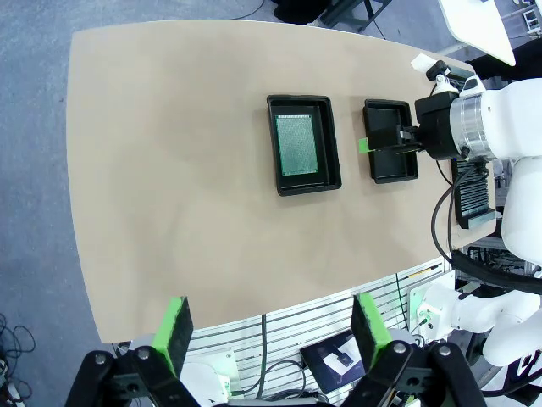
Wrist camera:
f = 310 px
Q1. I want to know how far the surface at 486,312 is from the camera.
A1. 69.9 cm

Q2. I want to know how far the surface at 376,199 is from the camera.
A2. 67.1 cm

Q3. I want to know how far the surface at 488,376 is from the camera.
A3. 254.1 cm

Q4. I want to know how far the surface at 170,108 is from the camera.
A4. 50.9 cm

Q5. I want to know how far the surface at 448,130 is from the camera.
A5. 33.9 cm

